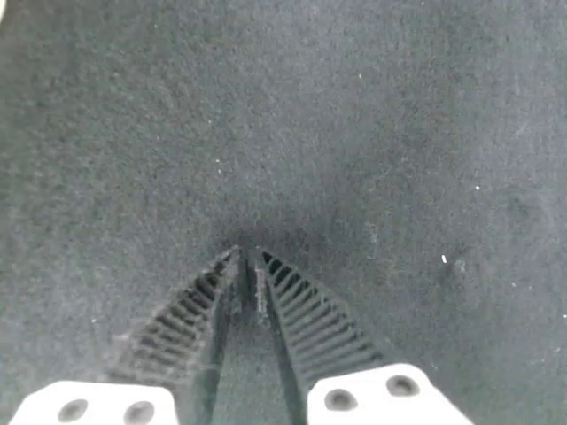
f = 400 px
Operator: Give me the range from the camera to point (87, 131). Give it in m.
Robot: It's roughly 0.122 m from the lens.
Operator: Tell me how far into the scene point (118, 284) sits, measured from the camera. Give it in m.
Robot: Estimated at 0.126 m.
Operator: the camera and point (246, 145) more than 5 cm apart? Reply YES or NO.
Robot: YES
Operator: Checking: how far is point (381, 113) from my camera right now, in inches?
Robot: The depth is 5.5 in.
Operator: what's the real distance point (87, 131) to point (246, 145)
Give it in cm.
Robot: About 4.9 cm, straight-line.
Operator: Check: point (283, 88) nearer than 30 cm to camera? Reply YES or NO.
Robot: YES
